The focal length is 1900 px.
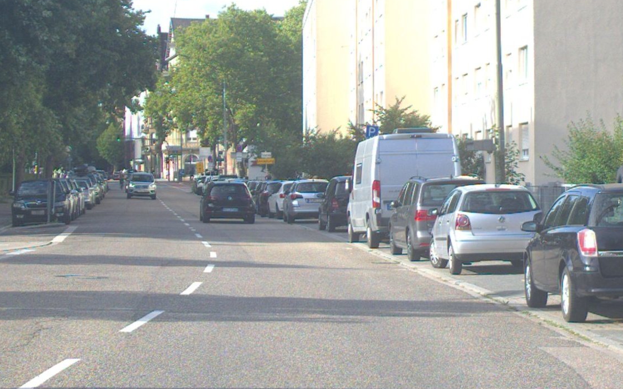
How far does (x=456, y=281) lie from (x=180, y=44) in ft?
149

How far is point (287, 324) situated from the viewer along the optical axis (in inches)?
778

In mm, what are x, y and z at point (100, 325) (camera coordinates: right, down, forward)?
(-2135, 1318, 19367)

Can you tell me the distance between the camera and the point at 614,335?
18.9 metres

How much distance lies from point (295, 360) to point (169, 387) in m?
2.50

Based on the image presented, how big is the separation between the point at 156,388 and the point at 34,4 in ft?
117

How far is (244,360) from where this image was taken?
51.6 feet

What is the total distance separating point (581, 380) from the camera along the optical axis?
574 inches

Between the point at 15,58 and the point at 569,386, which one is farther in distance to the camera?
the point at 15,58

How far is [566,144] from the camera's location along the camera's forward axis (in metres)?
66.4

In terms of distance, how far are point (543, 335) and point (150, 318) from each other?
14.1 ft

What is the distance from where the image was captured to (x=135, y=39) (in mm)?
72485

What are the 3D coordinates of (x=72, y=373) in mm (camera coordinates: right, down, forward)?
(-1800, 1343, 14407)

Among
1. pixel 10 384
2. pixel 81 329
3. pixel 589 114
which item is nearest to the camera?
pixel 10 384

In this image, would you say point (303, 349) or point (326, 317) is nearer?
point (303, 349)

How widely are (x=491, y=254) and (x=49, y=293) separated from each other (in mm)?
9252

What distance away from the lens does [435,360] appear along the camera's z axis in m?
16.2

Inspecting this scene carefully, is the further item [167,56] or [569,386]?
[167,56]

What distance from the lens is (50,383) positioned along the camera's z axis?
13.8 metres

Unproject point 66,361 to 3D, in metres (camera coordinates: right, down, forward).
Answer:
(-1.97, 1.34, 15.38)

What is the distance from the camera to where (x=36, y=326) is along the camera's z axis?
755 inches

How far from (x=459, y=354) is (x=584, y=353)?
1.12m

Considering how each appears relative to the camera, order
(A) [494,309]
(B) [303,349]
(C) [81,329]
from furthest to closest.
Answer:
(A) [494,309] → (C) [81,329] → (B) [303,349]
